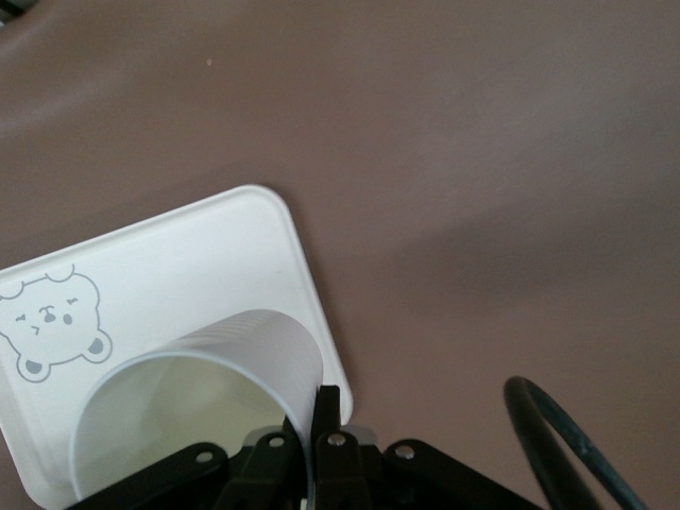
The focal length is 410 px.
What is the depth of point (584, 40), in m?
0.310
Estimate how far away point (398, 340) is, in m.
0.341
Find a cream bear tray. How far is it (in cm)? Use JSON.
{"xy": [86, 307], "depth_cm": 35.7}
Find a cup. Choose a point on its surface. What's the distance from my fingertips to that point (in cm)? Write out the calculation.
Where the fingertips would meet: at (315, 406), depth ≈ 16.4 cm
Cup: at (244, 372), depth ≈ 12.9 cm
Ahead = object depth − fingertip depth = 12.9 − 16.4 = -3.5 cm
Right of the fingertips ≈ -2.0 cm
Down from the fingertips ≈ -2.3 cm
Straight-line distance = √(ahead² + right² + down²) = √((-3.5)² + (-2.0)² + (-2.3)²) = 4.6 cm
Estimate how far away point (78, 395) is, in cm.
36.6
